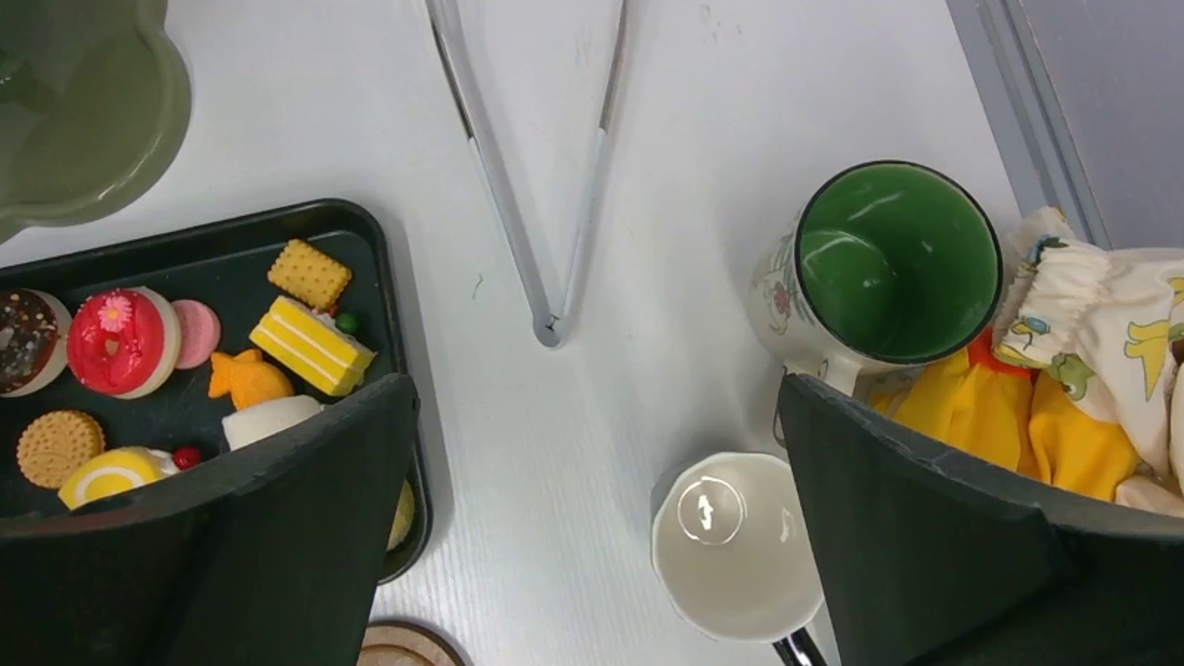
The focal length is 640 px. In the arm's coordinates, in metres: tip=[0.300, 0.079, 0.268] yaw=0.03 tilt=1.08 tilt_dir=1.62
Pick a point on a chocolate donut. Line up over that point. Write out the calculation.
Chocolate donut: pixel (24, 318)
Where the gripper would land: (612, 420)
Error right in the image ≈ -0.360 m
Error up in the image ≈ 0.060 m
Image right, in the arm's axes = (cos(yaw), sin(yaw)) = (cos(0.03), sin(0.03)) = (1.000, 0.030)
Image up, in the arm's axes = (-sin(yaw), cos(yaw)) = (-0.030, 1.000)
Move = error right * image right + error up * image up = -0.360 * (1.000, 0.030) + 0.060 * (-0.030, 1.000) = (-0.362, 0.049) m
Target = tip + move = (0.300, 0.079) + (-0.362, 0.049) = (-0.062, 0.128) m
Length of the move = sqrt((-0.362)^2 + 0.049^2) = 0.365 m
Already lined up (within 0.02 m)? 0.365 >= 0.02, so no
